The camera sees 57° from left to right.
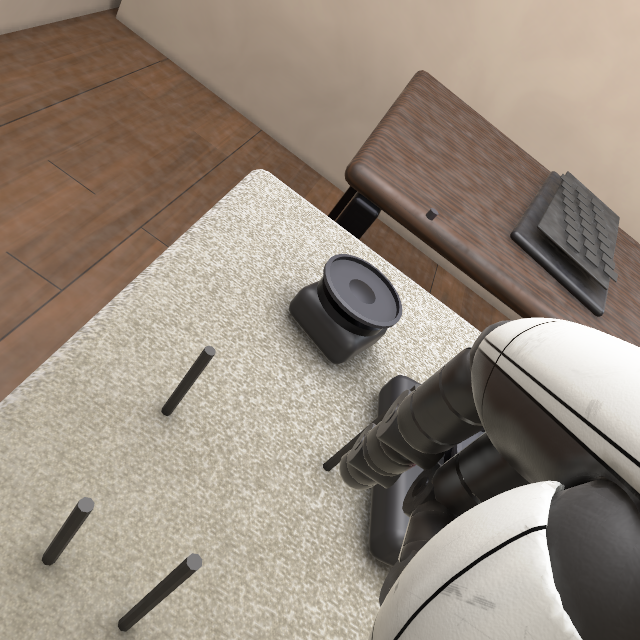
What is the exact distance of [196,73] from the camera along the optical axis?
2471mm

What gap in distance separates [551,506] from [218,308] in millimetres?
587

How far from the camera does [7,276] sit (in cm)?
140.3

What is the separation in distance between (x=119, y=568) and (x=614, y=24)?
2.220 metres

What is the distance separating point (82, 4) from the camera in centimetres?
226.5

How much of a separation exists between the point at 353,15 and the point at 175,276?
1877 millimetres

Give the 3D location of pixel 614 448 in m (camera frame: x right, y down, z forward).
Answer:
(0.049, 0.021, 0.099)

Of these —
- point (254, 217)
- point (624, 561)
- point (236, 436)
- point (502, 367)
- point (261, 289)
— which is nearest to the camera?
point (624, 561)

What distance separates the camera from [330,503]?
581mm

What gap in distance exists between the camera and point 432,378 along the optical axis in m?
0.197

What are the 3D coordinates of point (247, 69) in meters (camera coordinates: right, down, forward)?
(-0.293, -1.013, 2.400)

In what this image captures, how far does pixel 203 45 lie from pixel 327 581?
2.352m

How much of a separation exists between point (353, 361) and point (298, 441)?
0.524 feet

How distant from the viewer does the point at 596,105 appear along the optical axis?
210.8cm

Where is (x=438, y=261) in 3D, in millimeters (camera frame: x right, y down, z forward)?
(524, -259, 2625)

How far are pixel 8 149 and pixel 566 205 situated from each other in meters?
1.500

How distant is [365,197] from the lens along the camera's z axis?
1.134 meters

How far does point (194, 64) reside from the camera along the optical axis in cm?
245.3

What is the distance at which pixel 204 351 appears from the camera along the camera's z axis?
0.483 meters

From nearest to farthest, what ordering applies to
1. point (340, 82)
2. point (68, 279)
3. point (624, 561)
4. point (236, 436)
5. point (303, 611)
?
point (624, 561), point (303, 611), point (236, 436), point (68, 279), point (340, 82)

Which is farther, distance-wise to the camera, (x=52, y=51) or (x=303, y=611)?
(x=52, y=51)

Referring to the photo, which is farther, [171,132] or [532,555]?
[171,132]

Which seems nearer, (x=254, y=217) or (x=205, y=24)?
(x=254, y=217)
